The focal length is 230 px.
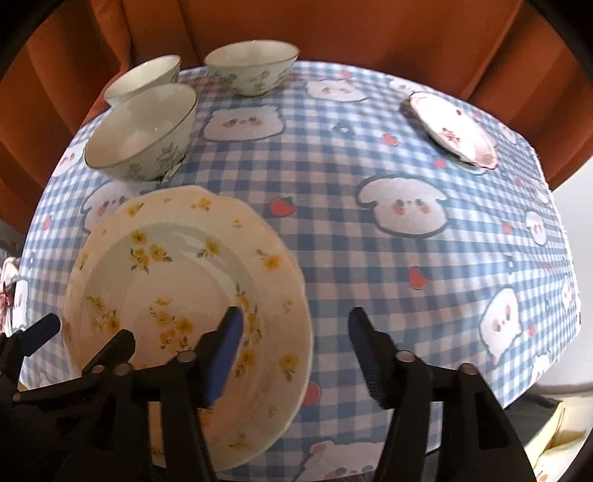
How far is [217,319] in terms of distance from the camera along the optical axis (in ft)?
0.499

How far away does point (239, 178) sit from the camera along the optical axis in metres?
0.216

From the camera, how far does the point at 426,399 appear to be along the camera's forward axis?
4.5 cm

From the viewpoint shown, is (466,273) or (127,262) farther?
(466,273)

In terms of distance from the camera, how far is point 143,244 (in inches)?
6.03

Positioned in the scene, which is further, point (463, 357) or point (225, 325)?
point (463, 357)

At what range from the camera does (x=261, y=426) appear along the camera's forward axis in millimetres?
104

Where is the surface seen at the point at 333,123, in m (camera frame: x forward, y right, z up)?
(0.259, 0.050, 0.170)

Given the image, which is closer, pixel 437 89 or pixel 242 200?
pixel 242 200

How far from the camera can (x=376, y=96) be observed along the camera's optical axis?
0.300 m

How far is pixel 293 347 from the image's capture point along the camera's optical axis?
0.408ft

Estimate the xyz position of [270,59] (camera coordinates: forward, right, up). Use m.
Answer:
(0.246, -0.036, 0.289)

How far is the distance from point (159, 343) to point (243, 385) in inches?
2.91

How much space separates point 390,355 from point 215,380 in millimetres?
61

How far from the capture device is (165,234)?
15.3 cm

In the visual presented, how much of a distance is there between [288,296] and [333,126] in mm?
230

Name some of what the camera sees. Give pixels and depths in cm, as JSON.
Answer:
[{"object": "gingham tablecloth", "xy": [371, 267], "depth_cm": 19.3}]

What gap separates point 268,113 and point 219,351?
0.935 ft
